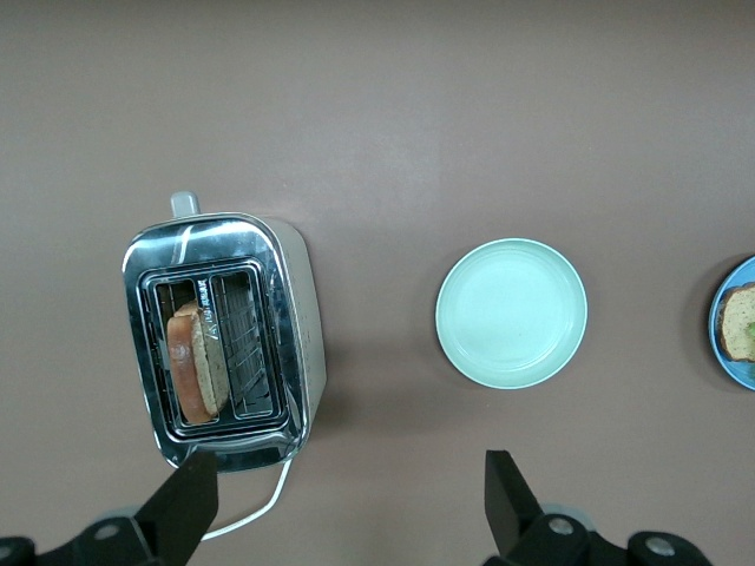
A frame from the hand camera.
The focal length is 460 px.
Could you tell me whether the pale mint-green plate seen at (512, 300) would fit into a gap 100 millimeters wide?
No.
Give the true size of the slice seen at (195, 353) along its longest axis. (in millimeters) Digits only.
105
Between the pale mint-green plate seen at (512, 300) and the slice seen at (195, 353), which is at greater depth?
pale mint-green plate
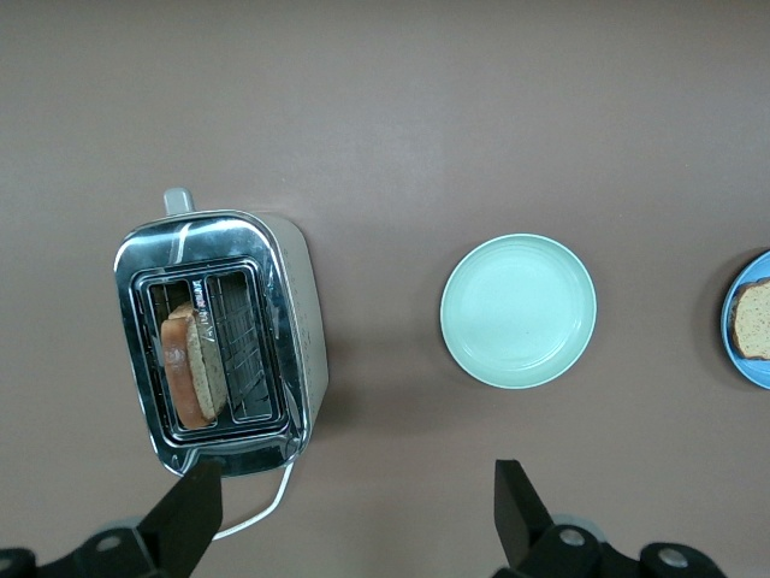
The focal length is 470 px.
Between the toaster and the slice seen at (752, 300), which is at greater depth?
slice
